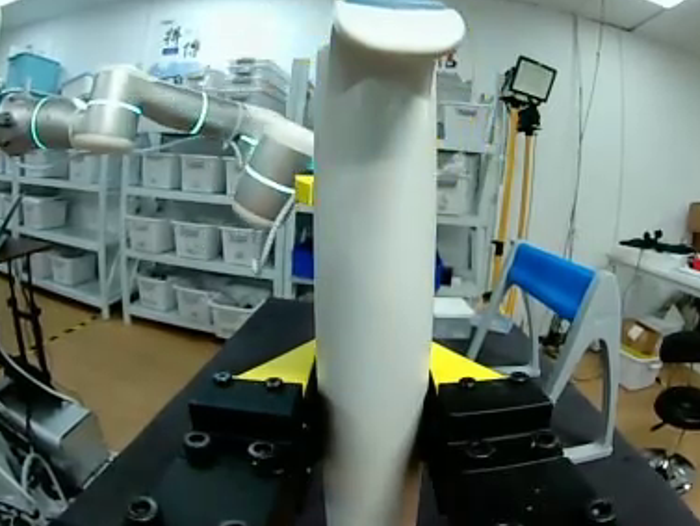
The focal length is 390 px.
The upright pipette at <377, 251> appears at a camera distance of 0.078 m.
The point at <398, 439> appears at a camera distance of 0.085 m.
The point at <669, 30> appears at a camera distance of 1.999 m.
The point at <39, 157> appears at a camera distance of 2.321 m.
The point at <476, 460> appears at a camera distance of 0.070 m.
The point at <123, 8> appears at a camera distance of 2.536 m.
